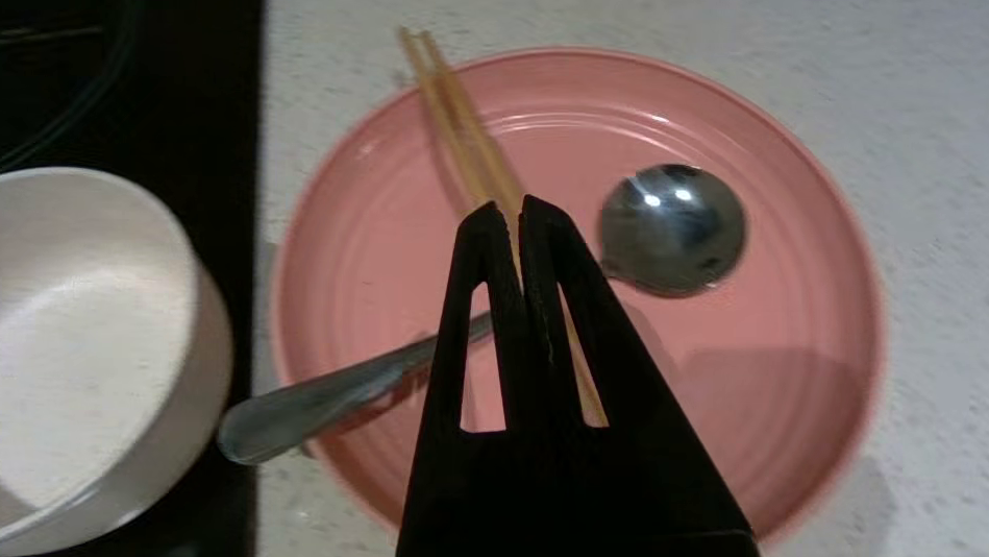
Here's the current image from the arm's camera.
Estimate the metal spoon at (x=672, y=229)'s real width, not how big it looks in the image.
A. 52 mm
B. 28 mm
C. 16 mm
A.

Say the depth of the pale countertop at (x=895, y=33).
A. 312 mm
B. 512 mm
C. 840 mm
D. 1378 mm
A.

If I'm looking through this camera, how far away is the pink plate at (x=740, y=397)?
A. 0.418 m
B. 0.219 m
B.

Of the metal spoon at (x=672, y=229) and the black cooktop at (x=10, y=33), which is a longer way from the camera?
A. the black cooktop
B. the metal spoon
A.

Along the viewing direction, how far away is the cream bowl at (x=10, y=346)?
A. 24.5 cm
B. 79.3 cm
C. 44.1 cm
A.

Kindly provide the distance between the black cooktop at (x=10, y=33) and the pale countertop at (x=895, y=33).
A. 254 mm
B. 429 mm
B.

